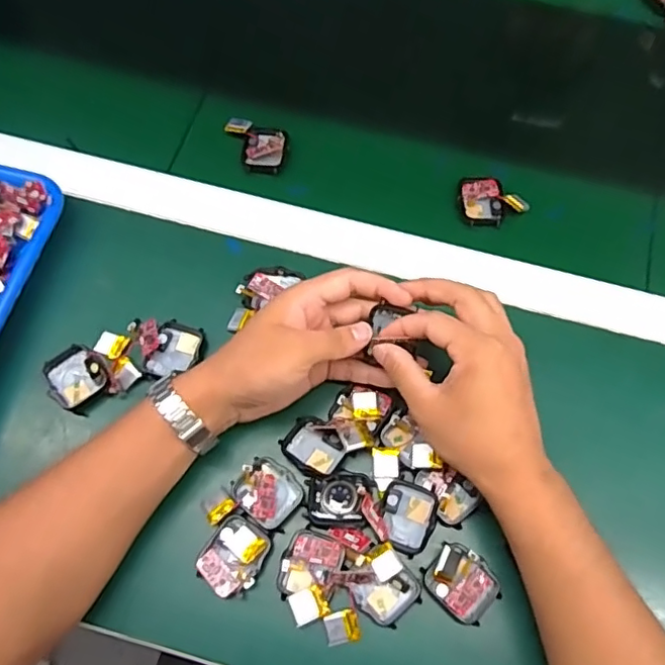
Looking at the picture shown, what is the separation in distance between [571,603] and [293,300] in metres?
0.242

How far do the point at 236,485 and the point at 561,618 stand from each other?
0.718ft

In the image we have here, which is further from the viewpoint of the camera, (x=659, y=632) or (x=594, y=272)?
(x=594, y=272)

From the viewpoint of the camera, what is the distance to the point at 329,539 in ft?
1.261

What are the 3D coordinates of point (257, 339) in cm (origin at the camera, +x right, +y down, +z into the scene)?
(-4.6, 0.5, 37.0)

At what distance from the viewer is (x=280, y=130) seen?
52.2 centimetres

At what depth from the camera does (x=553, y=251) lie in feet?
1.573

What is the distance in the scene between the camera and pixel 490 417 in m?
0.333

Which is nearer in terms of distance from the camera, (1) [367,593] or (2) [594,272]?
(1) [367,593]

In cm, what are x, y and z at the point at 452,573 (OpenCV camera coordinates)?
(7.8, 15.7, 36.9)

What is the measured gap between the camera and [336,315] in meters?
0.405

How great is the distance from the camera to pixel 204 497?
1.313 ft

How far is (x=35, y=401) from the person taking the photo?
43.9cm

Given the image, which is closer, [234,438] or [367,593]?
[367,593]

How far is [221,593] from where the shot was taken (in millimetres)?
368

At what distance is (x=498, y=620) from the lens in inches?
14.26

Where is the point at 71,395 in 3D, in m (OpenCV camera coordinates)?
(-0.187, 0.047, 0.435)

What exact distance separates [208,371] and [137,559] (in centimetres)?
13.3

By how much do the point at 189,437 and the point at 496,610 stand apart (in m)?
0.226

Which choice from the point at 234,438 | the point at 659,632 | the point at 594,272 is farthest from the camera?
the point at 594,272

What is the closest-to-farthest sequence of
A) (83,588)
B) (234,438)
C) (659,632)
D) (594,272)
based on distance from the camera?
(659,632) < (83,588) < (234,438) < (594,272)

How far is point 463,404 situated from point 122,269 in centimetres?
29.5

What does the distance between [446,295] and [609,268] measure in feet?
0.595
